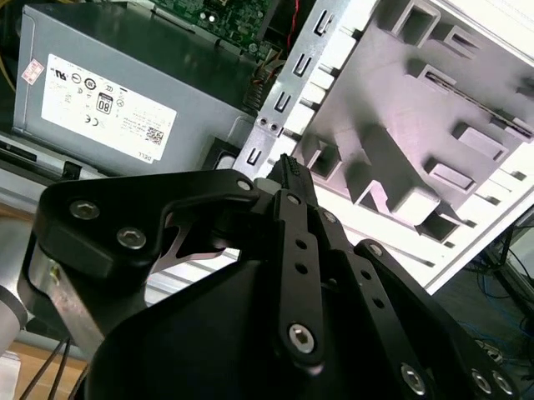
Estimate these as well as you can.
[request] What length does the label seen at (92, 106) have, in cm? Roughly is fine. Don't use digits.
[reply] Eight centimetres
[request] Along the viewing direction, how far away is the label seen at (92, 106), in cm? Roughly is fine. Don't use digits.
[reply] Twenty centimetres
